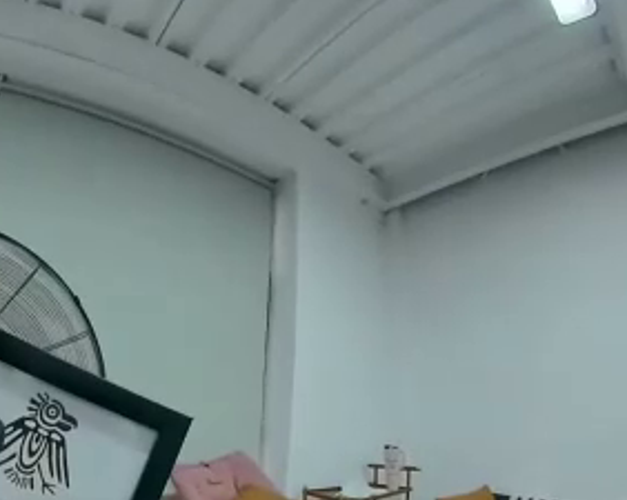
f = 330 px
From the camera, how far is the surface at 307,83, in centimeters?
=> 212cm.
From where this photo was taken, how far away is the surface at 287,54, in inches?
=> 76in.
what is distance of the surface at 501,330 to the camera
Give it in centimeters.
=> 210cm.
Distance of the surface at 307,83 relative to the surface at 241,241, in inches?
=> 41in.
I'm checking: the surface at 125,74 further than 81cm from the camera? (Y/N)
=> Y.
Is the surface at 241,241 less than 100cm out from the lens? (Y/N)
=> N.
